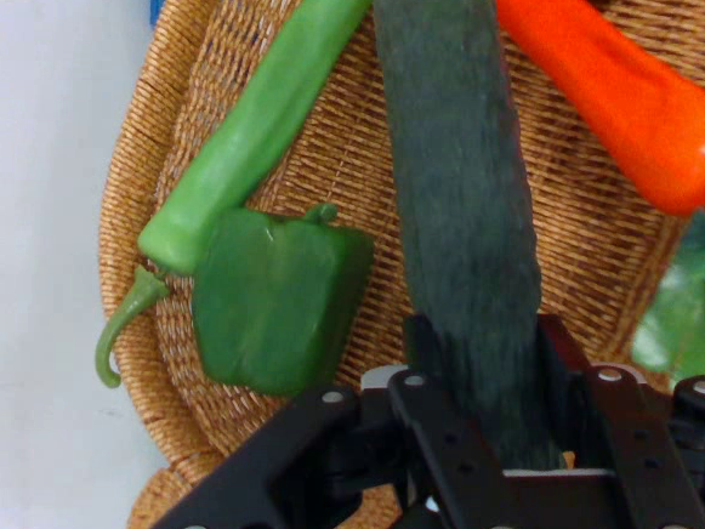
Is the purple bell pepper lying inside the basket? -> The bell pepper is green, not purple.
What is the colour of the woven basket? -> Golden brown.
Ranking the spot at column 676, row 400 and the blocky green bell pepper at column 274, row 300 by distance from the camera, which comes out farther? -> blocky green bell pepper at column 274, row 300
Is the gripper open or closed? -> The gripper is partly open, with its fingers on either side of the cucumber.
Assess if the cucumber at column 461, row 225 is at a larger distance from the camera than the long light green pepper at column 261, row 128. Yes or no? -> No.
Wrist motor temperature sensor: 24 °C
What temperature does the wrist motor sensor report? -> 24 °C.
